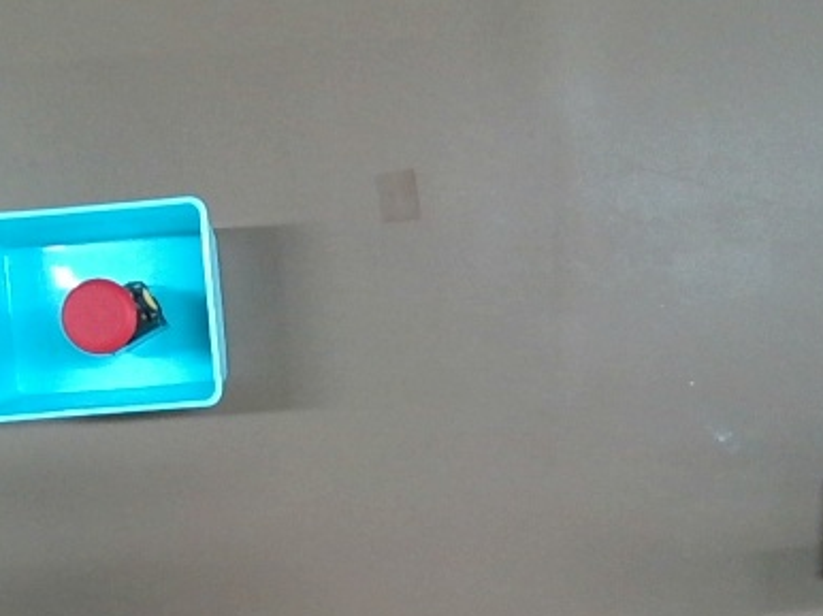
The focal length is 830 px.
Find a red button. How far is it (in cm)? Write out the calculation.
Position in the image: (97, 310)
Edge pixels: (62, 316), (137, 316)
Size in the image = 137 - 62 = 75 px
Real size ~ 3.8 cm
Distance from the camera = focal length * real size / size in the image = 830 * 3.8 / 75 = 42.1 cm
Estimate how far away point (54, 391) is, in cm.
50.7
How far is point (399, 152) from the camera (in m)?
0.491
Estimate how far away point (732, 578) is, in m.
0.516
